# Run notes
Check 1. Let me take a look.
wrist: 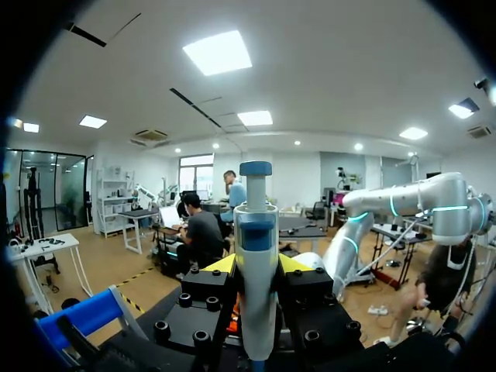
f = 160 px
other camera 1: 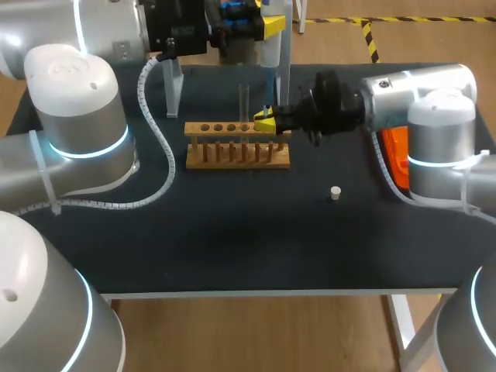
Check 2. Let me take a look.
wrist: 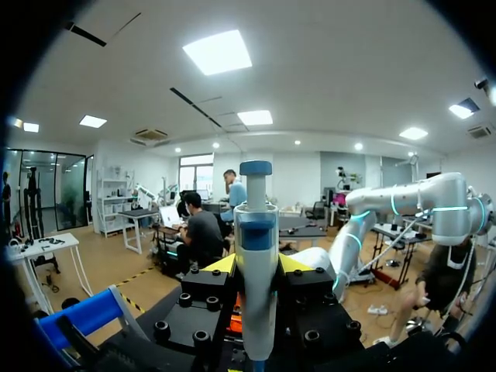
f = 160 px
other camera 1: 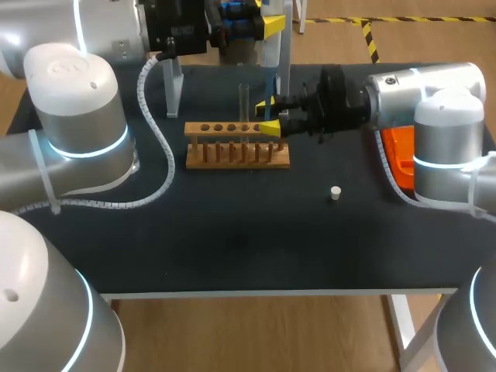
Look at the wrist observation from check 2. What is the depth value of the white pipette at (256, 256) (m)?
0.08 m
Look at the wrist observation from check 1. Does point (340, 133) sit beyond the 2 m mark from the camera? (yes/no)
yes
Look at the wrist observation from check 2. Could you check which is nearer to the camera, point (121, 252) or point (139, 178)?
point (121, 252)
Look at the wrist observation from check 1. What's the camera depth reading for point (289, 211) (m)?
3.69 m
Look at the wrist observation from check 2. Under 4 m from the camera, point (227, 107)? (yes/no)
yes
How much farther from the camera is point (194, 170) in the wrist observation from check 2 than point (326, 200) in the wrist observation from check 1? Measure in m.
0.82 m
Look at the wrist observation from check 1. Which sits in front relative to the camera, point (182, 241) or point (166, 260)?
point (166, 260)
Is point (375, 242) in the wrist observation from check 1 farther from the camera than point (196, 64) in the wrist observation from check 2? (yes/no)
yes
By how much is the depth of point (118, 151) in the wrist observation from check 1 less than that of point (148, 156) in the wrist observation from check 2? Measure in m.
1.23 m
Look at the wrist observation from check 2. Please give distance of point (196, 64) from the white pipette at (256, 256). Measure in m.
2.09 m
